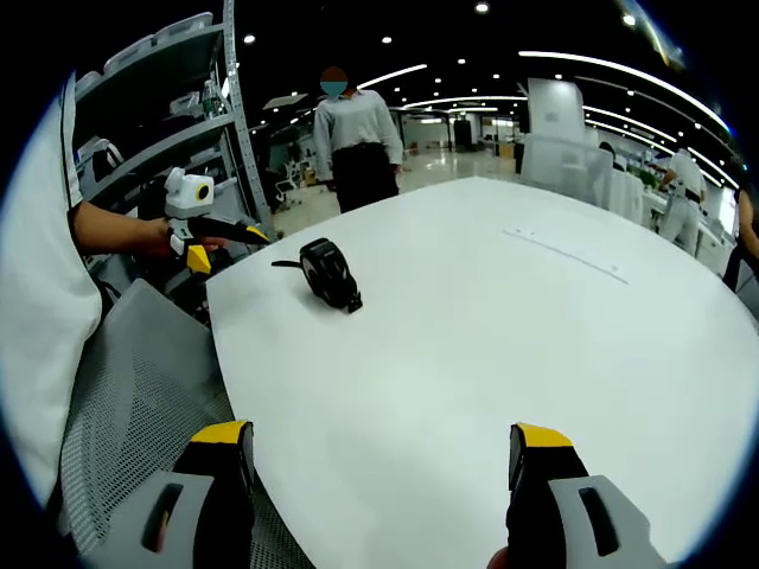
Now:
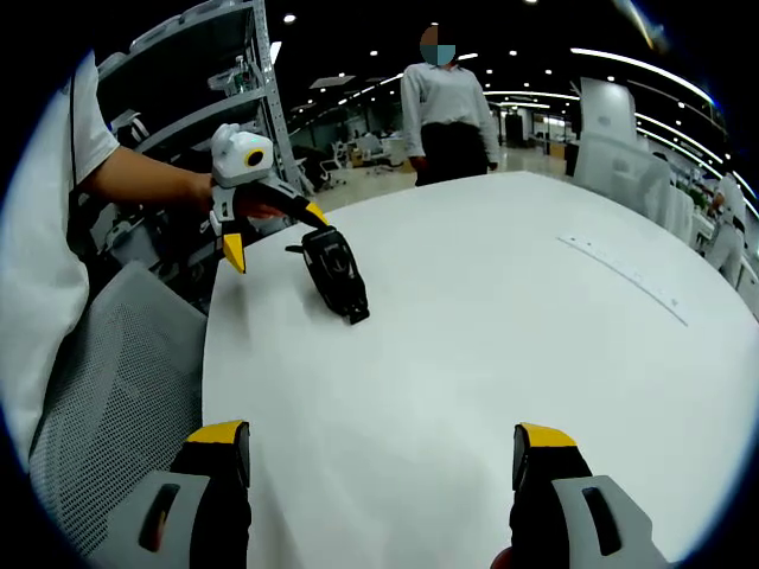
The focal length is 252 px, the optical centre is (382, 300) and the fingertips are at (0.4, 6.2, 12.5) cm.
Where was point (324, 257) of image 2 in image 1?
[324, 262]
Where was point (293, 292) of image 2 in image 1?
[291, 296]
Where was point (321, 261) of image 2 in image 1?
[322, 265]
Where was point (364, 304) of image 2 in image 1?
[357, 297]
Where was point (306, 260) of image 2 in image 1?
[304, 267]
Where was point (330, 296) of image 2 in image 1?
[329, 293]
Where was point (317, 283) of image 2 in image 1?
[313, 286]
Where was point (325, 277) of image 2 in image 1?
[324, 278]
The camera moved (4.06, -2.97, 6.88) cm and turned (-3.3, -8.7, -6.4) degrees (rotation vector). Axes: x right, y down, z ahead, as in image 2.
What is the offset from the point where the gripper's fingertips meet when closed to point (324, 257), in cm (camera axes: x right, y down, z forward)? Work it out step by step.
In image 1: (324, 262)
Lens distortion: small
Corrected for the turn = (324, 262) rotated by (3.3, 8.7, 6.4) degrees = (368, 244)
Parallax in x = 368 - 324 = 44 px
Pixels from centre = 368 - 382 = -14 px
Depth = (focal length * move right - pixels from centre * move ahead) / parallax = (252 * 4.06 - (-14) * 6.88) / 44 = (1023.12 - (-96.32)) / 44 = 1119.44 / 44 = 25.4 cm
Right of the camera: about -6.1 cm
Down from the camera: about -4.4 cm
Offset = (right, down, depth) - fingertips = (-6.1, -4.4, 25.4) - (0.4, 6.2, 12.5) = (-6.5, -10.6, 12.9) cm
Is that point where the fingertips would close? no
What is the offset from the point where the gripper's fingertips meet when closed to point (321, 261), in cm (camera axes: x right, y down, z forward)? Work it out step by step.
In image 1: (322, 265)
Lens distortion: small
Corrected for the turn = (322, 265) rotated by (3.3, 8.7, 6.4) degrees = (366, 247)
Parallax in x = 366 - 321 = 45 px
Pixels from centre = 366 - 382 = -16 px
Depth = (focal length * move right - pixels from centre * move ahead) / parallax = (252 * 4.06 - (-16) * 6.88) / 45 = (1023.12 - (-110.08)) / 45 = 1133.2 / 45 = 25.2 cm
Right of the camera: about -6.2 cm
Down from the camera: about -4.0 cm
Offset = (right, down, depth) - fingertips = (-6.2, -4.0, 25.2) - (0.4, 6.2, 12.5) = (-6.6, -10.2, 12.7) cm
Is that point where the fingertips would close? no
